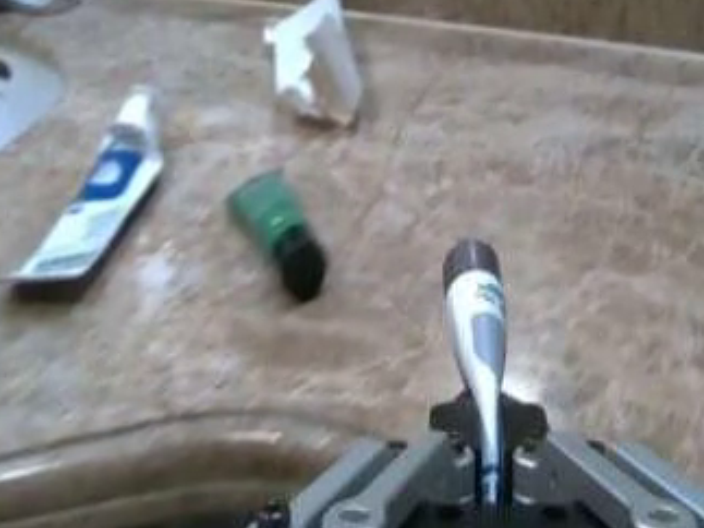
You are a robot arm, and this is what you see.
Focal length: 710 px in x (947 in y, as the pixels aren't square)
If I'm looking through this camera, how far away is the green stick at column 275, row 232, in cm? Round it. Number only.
38

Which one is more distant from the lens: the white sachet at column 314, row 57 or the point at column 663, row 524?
white sachet at column 314, row 57

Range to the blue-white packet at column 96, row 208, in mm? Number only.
442

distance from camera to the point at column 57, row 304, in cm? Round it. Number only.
39

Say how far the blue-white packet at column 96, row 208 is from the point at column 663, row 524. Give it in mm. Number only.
384

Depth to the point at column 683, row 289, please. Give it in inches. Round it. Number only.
13

